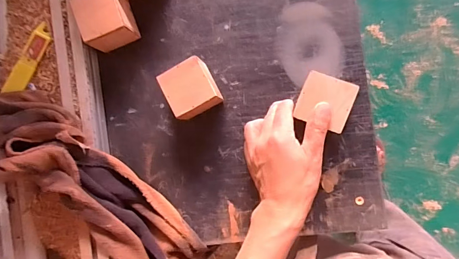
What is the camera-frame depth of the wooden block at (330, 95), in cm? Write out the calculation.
Edges: (300, 91), (351, 110)
Real span parallel to the image plane ≈ 6.6 cm
Apparent span = sqrt((351 - 300)^2 + (110 - 91)^2) = 54 px
Focal length ≈ 340 px
Depth = focal length * real span / apparent span = 340 * 6.6 / 54 = 41.6 cm
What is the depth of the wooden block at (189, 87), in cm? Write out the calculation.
Edges: (177, 64), (202, 112)
Real span parallel to the image plane ≈ 7.4 cm
Apparent span = sqrt((202 - 177)^2 + (112 - 64)^2) = 54 px
Depth = focal length * real span / apparent span = 340 * 7.4 / 54 = 46.6 cm
